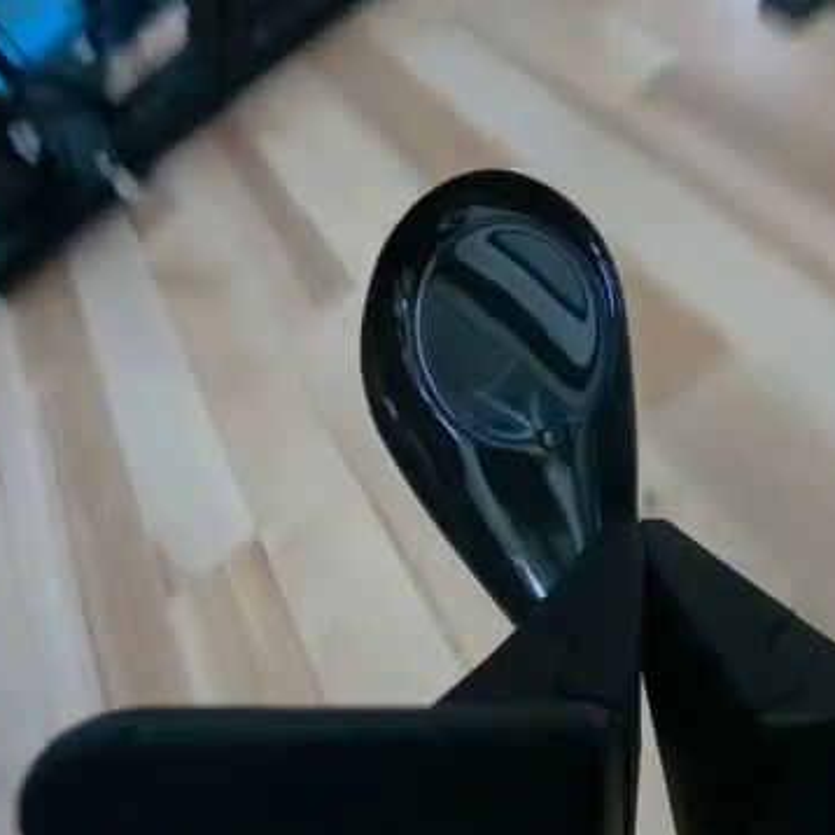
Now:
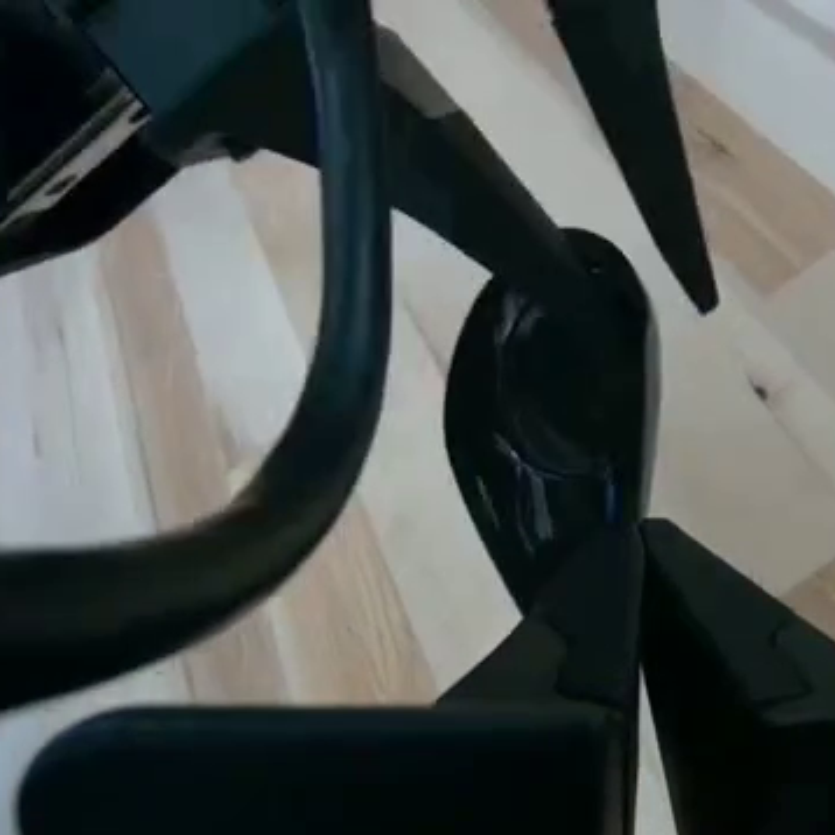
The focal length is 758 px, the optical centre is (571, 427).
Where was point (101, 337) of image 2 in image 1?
[39, 475]
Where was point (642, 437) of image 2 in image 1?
moved
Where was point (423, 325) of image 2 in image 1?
[349, 453]
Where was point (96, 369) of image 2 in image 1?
[35, 508]
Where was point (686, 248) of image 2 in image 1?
moved
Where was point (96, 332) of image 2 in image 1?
[35, 471]
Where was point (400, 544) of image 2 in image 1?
[333, 665]
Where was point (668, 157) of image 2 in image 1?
moved
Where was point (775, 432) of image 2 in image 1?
hidden
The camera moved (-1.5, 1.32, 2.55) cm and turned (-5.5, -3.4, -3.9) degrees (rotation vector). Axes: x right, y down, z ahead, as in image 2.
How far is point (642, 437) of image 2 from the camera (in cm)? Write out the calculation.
Match in image 1: it moved, so can't triangulate
Depth by eye ≈ 12.9 cm
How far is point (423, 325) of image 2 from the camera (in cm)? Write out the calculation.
Match in image 1: (349, 453)
Lens distortion: small
Corrected for the turn = (349, 453) rotated by (5.5, 3.4, 3.9) degrees = (398, 367)
Shift in y = 367 − 325 = 42 px
Pixels from centre = 367 − 427 = -60 px
Depth = (focal length × move down − pixels from centre × move ahead) ÷ shift = (758 × 1.32 − (-60) × 2.55) ÷ 42 = (1000.56 − (-153)) ÷ 42 = 1153.56 ÷ 42 = 27.5 cm
